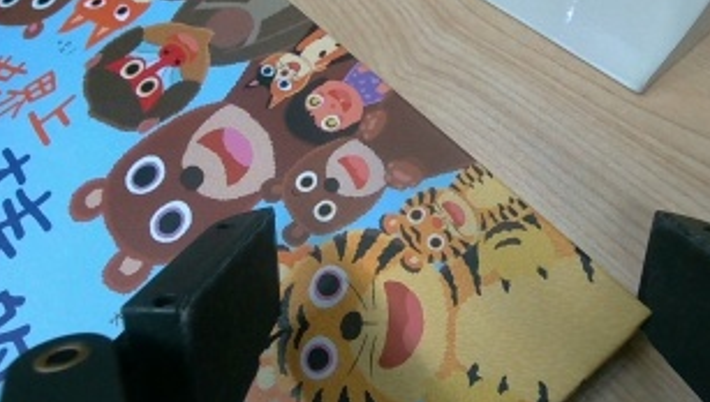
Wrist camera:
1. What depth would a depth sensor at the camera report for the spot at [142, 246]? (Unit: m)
~0.13 meters
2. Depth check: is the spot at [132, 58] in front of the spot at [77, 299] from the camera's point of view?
no
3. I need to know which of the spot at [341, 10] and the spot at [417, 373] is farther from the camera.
the spot at [341, 10]
